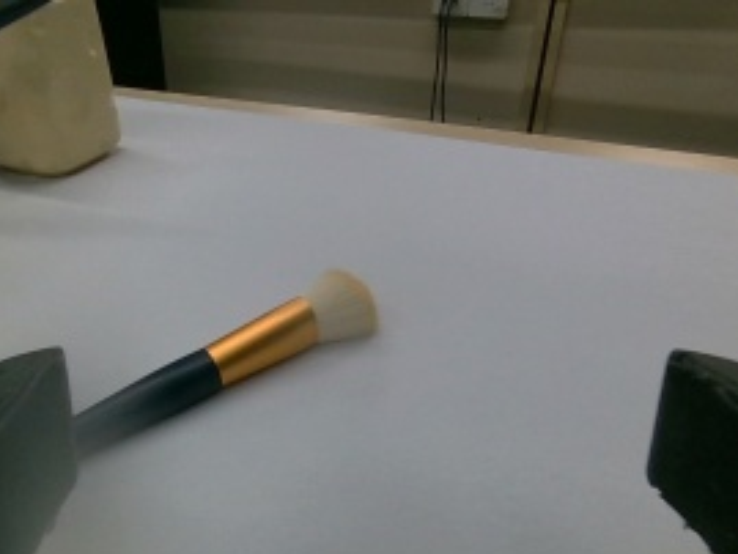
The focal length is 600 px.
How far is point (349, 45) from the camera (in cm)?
150.5
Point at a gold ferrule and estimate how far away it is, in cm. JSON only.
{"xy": [275, 335], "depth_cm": 23.6}
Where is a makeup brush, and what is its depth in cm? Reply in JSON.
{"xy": [325, 316], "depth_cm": 24.5}
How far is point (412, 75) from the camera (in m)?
1.490
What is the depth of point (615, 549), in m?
0.170
